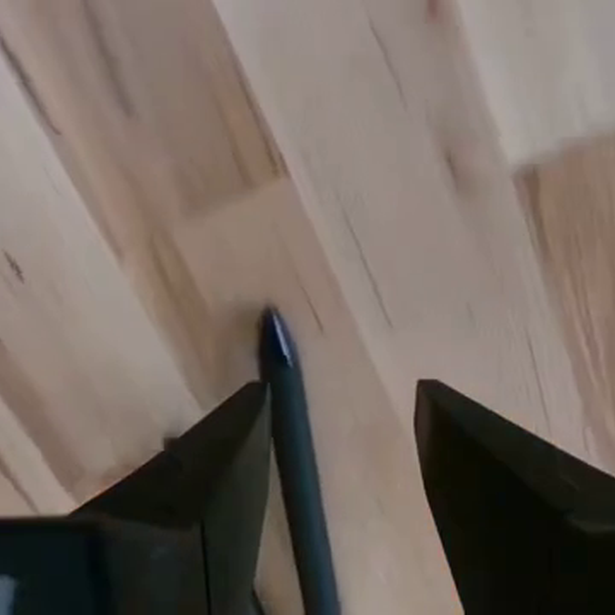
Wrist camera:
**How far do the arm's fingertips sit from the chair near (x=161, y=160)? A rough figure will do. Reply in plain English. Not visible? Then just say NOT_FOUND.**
NOT_FOUND

